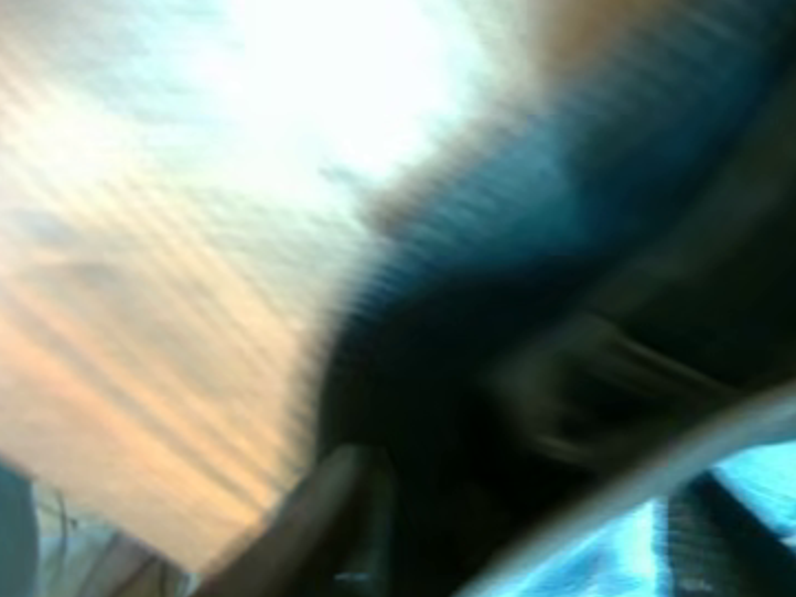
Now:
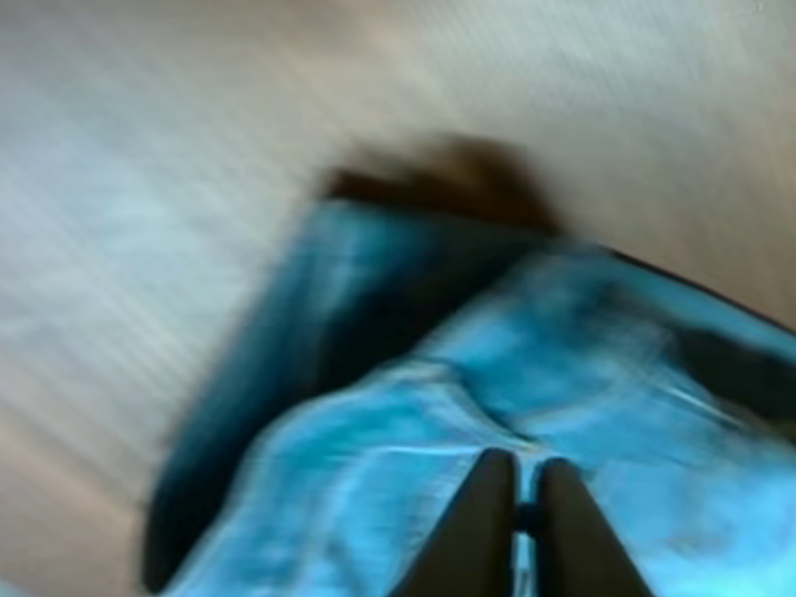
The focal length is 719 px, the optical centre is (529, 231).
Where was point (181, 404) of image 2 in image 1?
[298, 399]
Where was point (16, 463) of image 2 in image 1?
[90, 403]
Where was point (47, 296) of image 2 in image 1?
[122, 229]
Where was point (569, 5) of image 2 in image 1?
out of view
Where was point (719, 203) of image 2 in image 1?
out of view
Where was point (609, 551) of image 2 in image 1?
on the gripper
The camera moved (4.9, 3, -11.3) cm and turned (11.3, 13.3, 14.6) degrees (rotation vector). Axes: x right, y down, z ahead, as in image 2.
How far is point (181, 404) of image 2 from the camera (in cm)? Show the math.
Same point in image 1: (298, 399)
Lens distortion: small
Corrected for the turn = (298, 399) rotated by (-11.3, -13.3, -14.6) degrees = (150, 675)
Parallax in y = 675 - 404 = 271 px
Pixels from centre = 675 - 231 = 444 px
Depth = (focal length * move down - pixels from centre * move ahead) / parallax = (719 * 3 - 444 * (-11.3)) / 271 = (2157 - (-5017.2)) / 271 = 7174.2 / 271 = 26.5 cm
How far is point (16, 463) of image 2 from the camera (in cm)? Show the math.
Same point in image 1: (90, 403)
Lens distortion: small
Corrected for the turn = (90, 403) rotated by (-11.3, -13.3, -14.6) degrees = (-142, 784)
Parallax in y = 784 - 463 = 321 px
Pixels from centre = 784 - 231 = 553 px
Depth = (focal length * move down - pixels from centre * move ahead) / parallax = (719 * 3 - 553 * (-11.3)) / 321 = (2157 - (-6248.9)) / 321 = 8405.9 / 321 = 26.2 cm
